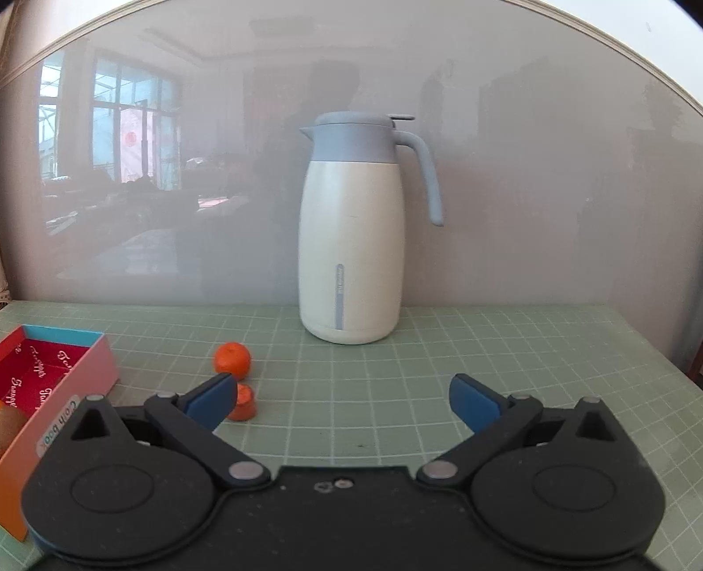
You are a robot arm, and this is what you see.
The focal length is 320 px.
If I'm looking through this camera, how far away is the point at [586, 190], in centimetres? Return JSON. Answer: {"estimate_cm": 45.0}
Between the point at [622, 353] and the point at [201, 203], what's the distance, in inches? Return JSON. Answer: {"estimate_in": 26.5}
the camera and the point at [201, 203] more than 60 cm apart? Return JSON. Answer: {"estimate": false}
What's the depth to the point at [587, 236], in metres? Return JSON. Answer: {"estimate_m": 0.477}
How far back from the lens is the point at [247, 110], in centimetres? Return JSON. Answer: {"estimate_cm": 40.7}
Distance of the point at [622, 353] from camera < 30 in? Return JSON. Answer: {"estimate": true}
